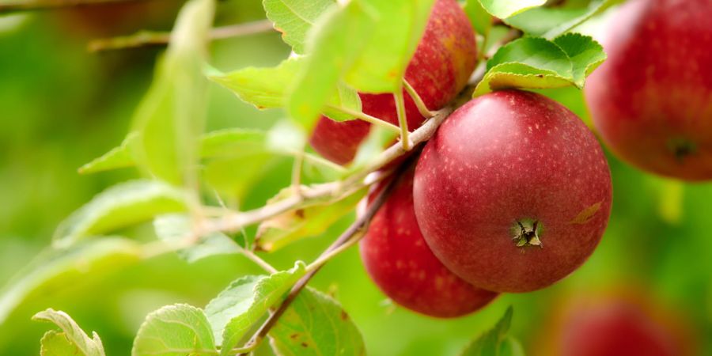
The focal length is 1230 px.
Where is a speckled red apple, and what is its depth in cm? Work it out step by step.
Pixel: (513, 191)
Edge pixels: (508, 291), (516, 92)
Span in the image = sqrt((516 - 508)**2 + (291 - 92)**2) = 199 px
Physical span ~ 7.3 cm
Distance from the camera = focal length * physical span / span in the image = 1230 * 7.3 / 199 = 45.1 cm
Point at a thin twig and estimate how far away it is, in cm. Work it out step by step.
Pixel: (325, 187)
Edge pixels: (202, 232), (451, 111)
Span in the image = sqrt((451 - 202)**2 + (232 - 111)**2) = 277 px
Physical span ~ 9.0 cm
Distance from the camera = focal length * physical span / span in the image = 1230 * 9.0 / 277 = 40.0 cm
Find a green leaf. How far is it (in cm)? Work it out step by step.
Pixel: (278, 87)
Edge pixels: (211, 76), (360, 101)
Span in the image = sqrt((360 - 211)**2 + (101 - 76)**2) = 151 px
Physical span ~ 5.3 cm
Distance from the camera = focal length * physical span / span in the image = 1230 * 5.3 / 151 = 43.2 cm
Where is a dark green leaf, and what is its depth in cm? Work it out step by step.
Pixel: (183, 232)
Edge pixels: (153, 224), (239, 252)
Span in the image = sqrt((239 - 153)**2 + (252 - 224)**2) = 90 px
Physical span ~ 3.8 cm
Distance from the camera = focal length * physical span / span in the image = 1230 * 3.8 / 90 = 51.9 cm
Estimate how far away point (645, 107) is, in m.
0.569
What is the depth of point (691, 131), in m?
0.573
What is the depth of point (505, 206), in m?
0.443
